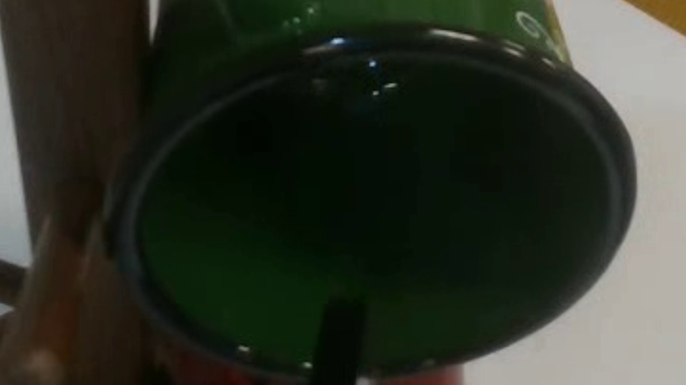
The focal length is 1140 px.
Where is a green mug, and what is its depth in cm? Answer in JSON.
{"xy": [374, 129], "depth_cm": 25.8}
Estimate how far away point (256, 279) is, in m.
0.237
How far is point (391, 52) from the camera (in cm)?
17.9
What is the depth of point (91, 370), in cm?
27.1
